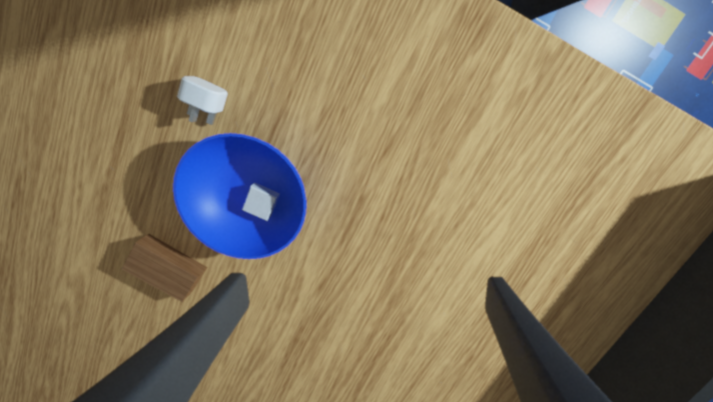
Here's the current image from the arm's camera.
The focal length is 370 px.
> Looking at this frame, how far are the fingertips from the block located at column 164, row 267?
around 0.421 m
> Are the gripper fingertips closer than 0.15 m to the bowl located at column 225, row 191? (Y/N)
N
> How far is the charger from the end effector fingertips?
around 0.339 m
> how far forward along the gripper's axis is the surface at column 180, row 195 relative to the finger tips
around 0.269 m
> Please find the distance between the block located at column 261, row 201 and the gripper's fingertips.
around 0.329 m
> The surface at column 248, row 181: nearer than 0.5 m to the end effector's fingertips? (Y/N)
Y
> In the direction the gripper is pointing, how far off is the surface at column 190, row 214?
around 0.274 m
